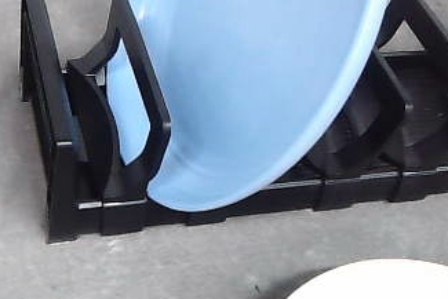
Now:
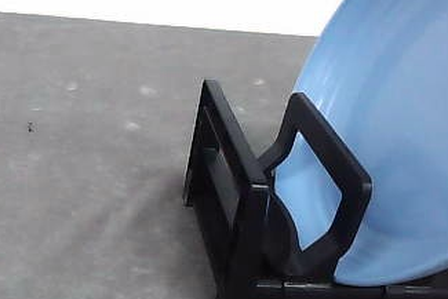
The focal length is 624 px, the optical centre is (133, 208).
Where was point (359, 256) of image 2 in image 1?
[171, 166]
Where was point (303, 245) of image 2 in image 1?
[124, 156]
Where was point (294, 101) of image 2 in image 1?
[117, 0]
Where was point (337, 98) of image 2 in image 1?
out of view
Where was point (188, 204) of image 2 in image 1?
[23, 99]
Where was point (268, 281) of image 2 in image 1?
[88, 203]
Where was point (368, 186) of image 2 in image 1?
[168, 126]
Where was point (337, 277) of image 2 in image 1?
[149, 193]
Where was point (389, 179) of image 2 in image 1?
[202, 88]
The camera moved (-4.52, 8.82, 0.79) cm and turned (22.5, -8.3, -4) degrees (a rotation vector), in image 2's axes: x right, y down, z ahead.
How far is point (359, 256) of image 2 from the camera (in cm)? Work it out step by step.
In image 1: (171, 166)
Lens distortion: small
With the camera's turn undone = (171, 166) rotated by (-22.5, 8.3, 4) degrees = (263, 427)
Parallax in y = 427 - 256 = 171 px
Pixels from centre = 427 - 208 = 219 px
Depth = (focal length · move down - pixels from centre · move ahead) / parallax = (624 · 8.82 - 219 · 0.79) / 171 = (5503.68 - 173.01) / 171 = 5330.67 / 171 = 31.2 cm
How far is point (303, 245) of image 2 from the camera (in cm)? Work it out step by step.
In image 1: (124, 156)
Lens distortion: small
With the camera's turn undone = (124, 156) rotated by (-22.5, 8.3, 4) degrees = (213, 411)
Parallax in y = 411 - 245 = 166 px
Pixels from centre = 411 - 208 = 203 px
Depth = (focal length · move down - pixels from centre · move ahead) / parallax = (624 · 8.82 - 203 · 0.79) / 166 = (5503.68 - 160.37) / 166 = 5343.31 / 166 = 32.2 cm
